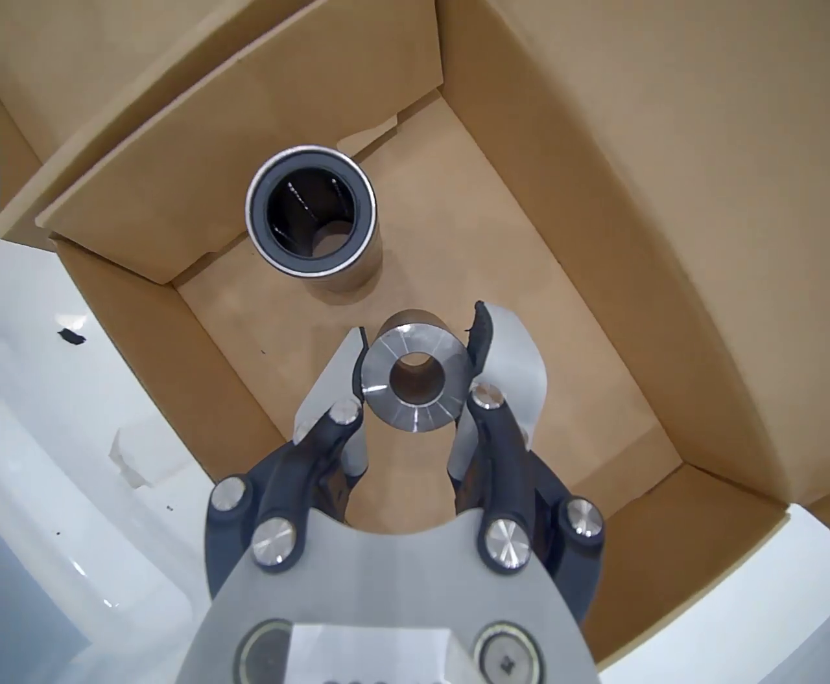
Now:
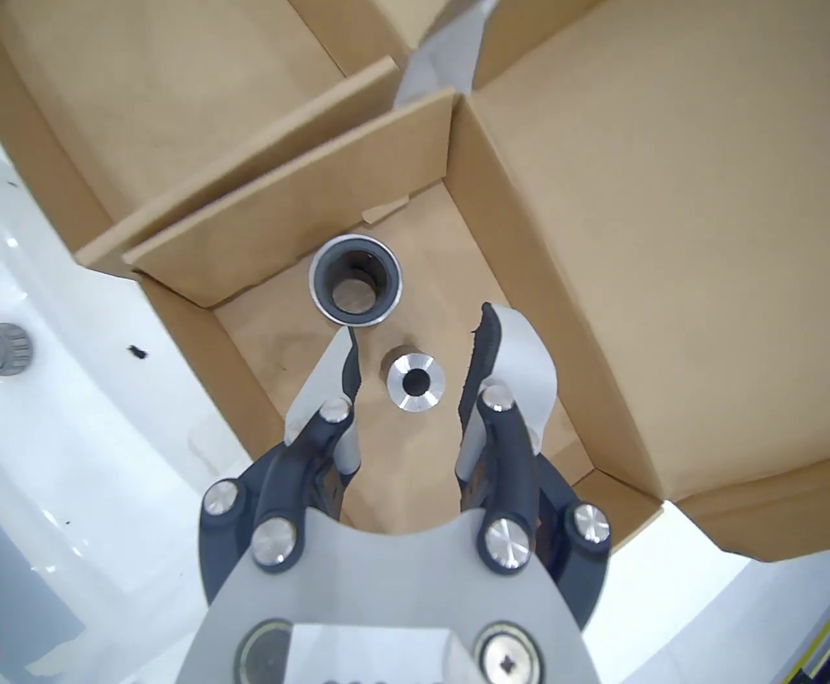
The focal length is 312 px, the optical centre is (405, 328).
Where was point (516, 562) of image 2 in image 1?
on the gripper
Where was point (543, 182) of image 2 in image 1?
[577, 36]
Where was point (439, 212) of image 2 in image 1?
[441, 137]
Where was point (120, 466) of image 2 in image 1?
[99, 476]
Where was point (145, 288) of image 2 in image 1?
[65, 255]
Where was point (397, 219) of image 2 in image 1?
[386, 152]
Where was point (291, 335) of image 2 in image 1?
[268, 312]
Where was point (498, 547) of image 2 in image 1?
on the gripper
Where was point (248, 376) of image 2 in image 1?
[218, 364]
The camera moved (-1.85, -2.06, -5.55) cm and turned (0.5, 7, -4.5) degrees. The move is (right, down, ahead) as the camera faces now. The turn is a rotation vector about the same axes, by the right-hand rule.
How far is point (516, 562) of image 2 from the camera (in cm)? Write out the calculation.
Match in image 1: it moves with the camera, so can't triangulate
Estimated depth: about 5.2 cm
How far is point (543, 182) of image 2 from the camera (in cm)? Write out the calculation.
Match in image 1: (577, 36)
Lens distortion: too large to triangulate
Estimated depth: about 16.9 cm
